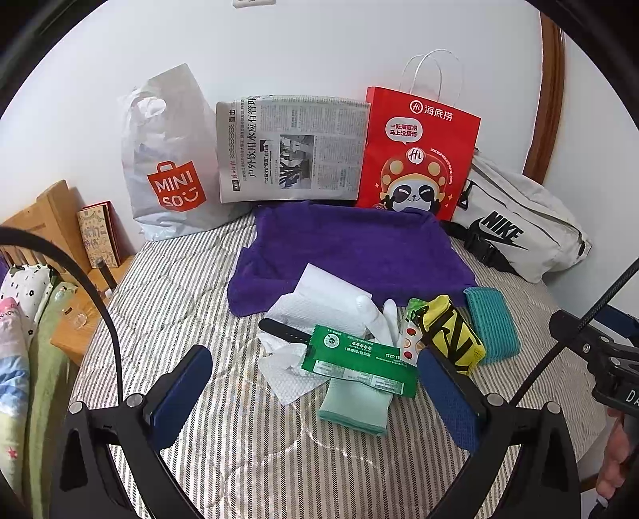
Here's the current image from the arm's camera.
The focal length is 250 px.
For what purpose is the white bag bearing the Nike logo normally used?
It is normally used for carrying personal belongings.
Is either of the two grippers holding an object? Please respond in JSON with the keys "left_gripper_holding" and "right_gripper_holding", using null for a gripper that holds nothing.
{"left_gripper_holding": null, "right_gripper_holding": null}
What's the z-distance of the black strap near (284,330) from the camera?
Depth: 28.4 centimetres.
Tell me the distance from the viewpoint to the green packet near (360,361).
I'd say 24.4 centimetres.
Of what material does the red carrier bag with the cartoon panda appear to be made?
Paper
